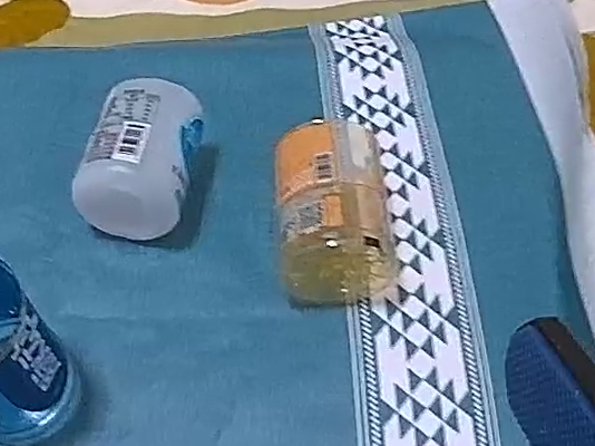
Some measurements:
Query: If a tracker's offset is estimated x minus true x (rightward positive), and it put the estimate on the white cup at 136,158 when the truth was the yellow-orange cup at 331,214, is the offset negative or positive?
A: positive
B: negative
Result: B
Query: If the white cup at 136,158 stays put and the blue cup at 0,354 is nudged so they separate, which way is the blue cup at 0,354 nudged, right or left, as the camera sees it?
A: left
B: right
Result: A
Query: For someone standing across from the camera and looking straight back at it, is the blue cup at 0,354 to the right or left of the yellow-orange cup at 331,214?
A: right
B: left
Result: A
